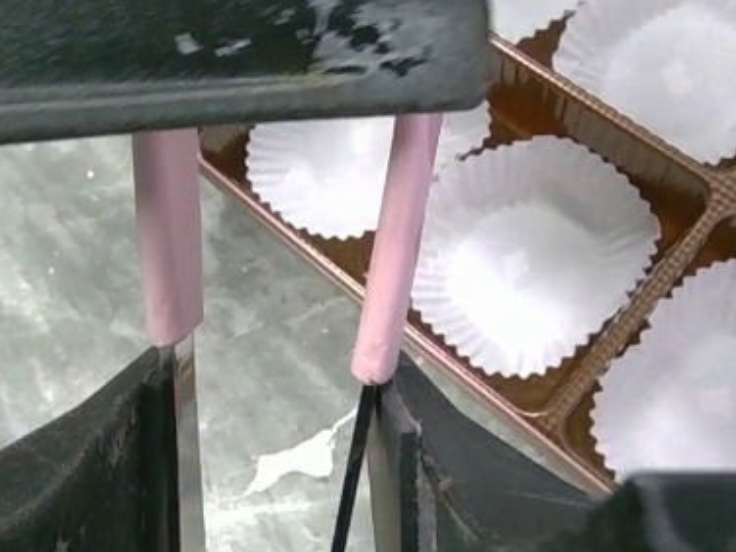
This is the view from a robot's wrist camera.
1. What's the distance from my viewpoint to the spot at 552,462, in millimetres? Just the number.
261
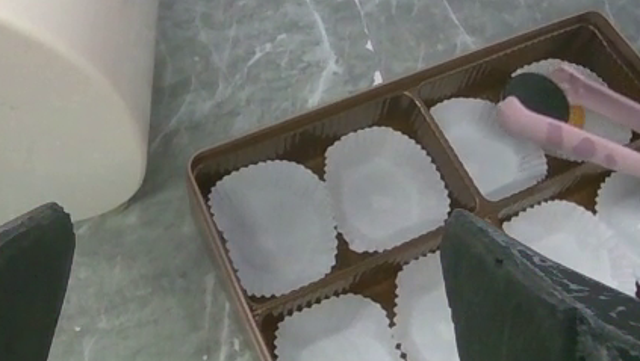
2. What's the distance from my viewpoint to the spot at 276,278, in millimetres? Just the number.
399
